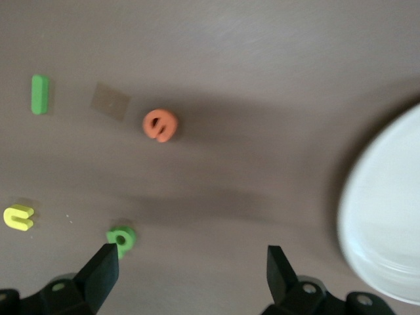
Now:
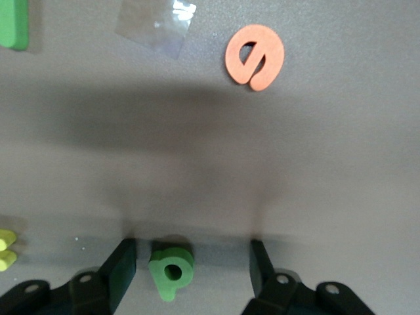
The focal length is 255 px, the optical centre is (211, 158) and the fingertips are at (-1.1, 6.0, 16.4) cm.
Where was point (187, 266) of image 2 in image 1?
[128, 236]
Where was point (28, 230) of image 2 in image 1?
[40, 208]
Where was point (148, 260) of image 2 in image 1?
[108, 232]
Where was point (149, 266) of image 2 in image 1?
[107, 235]
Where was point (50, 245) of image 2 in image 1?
[52, 218]
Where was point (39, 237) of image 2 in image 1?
[46, 213]
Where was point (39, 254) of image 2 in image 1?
[46, 223]
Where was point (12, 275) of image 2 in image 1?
[30, 234]
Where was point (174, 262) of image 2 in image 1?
[121, 234]
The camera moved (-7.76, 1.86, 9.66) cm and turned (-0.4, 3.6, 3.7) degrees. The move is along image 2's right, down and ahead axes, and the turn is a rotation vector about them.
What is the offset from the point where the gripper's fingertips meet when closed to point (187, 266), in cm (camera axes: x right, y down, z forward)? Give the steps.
In image 1: (128, 236)
Lens distortion: small
Corrected for the turn = (128, 236) rotated by (0.4, -3.6, -3.7) degrees = (115, 242)
Parallax in x = 115 − 187 = -72 px
Pixels from centre = 115 − 211 = -96 px
Depth = (focal length × move right − pixels from centre × move ahead) / parallax = (255 × (-7.76) − (-96) × 9.66) / (-72) = (-1978.8 − (-927.36)) / (-72) = -1051.44 / (-72) = 14.6 cm
Right of the camera = (x − centre x) × depth / focal length = (187 − 211) × 14.6 / 255 = -1.4 cm
Down from the camera = (y − centre y) × depth / focal length = (266 − 158) × 14.6 / 255 = 6.2 cm
Offset = (right, down, depth) − fingertips = (-1.4, 6.2, 14.6) − (-1.1, 6.0, 16.4) = (-0.3, 0.2, -1.8) cm
Is that point where the fingertips would close? yes
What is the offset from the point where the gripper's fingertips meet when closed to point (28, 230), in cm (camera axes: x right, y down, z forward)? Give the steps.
In image 1: (40, 208)
Lens distortion: small, but there's too little parallax to triangulate reliably
Depth by eye ≈ 14.4 cm
Right of the camera ≈ -10.5 cm
Down from the camera ≈ 4.1 cm
Offset = (right, down, depth) − fingertips = (-10.5, 4.1, 14.4) − (-1.1, 6.0, 16.4) = (-9.4, -1.9, -2.0) cm
Is that point where the fingertips would close? no
